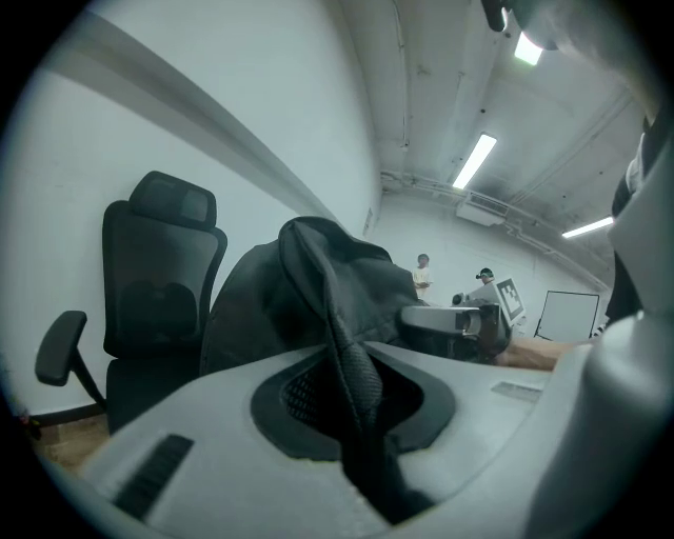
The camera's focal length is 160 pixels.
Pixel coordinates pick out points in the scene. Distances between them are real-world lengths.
- the spot at pixel 315,141 → the spot at pixel 269,174 length: 444 mm
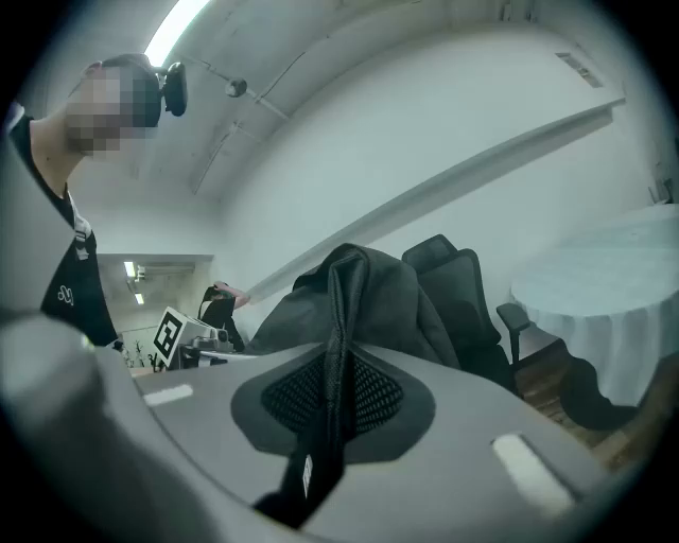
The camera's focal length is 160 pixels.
- the spot at pixel 334,187 → the spot at pixel 263,263 length: 1043 mm
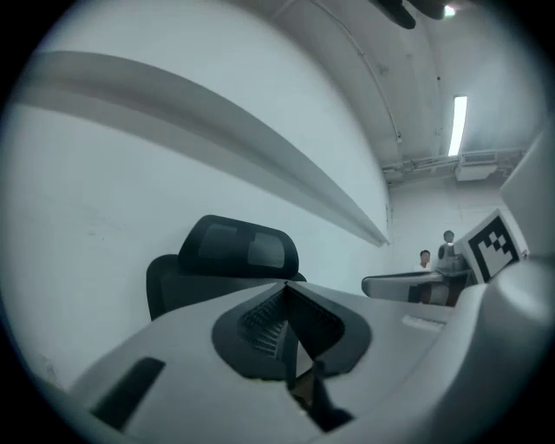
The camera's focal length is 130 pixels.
- the spot at pixel 397,203 → the spot at pixel 207,279 length: 4317 mm
